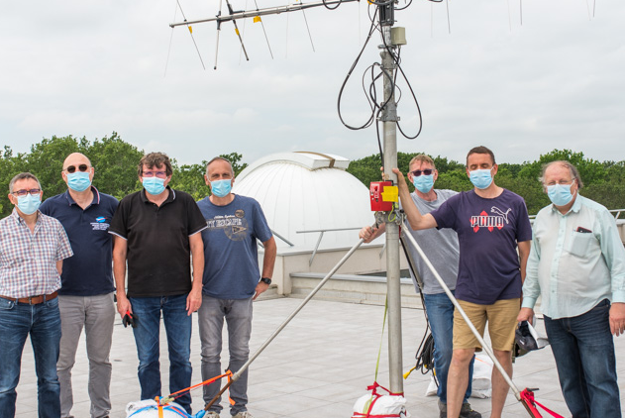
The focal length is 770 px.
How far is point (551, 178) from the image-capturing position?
482 centimetres

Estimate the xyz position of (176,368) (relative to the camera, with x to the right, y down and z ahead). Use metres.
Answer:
(-0.99, 1.16, 5.70)

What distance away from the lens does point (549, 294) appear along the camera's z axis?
478 centimetres

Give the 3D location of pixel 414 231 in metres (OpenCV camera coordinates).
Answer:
(0.81, 0.18, 6.16)

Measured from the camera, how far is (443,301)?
5.85 metres

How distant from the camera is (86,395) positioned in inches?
280

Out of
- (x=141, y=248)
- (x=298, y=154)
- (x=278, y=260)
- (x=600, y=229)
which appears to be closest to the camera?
(x=600, y=229)

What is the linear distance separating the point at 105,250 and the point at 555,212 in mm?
3151

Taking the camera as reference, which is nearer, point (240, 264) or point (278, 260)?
point (240, 264)

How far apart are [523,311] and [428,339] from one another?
169 cm

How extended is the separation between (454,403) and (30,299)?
2.93 metres

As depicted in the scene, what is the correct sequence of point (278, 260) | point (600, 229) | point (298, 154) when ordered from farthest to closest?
1. point (298, 154)
2. point (278, 260)
3. point (600, 229)

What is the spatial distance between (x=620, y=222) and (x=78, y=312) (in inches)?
880

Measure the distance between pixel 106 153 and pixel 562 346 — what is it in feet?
229

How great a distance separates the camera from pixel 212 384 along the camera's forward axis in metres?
5.88

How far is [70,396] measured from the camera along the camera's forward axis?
5.70m

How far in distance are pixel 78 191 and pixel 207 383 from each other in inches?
66.3

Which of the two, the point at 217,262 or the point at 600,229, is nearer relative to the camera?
the point at 600,229

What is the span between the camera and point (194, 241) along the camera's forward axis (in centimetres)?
562

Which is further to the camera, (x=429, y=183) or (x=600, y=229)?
(x=429, y=183)

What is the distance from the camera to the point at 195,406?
6.72m

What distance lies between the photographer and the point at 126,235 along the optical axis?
5571 millimetres

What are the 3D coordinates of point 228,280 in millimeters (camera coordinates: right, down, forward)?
(-623, 529, 5759)
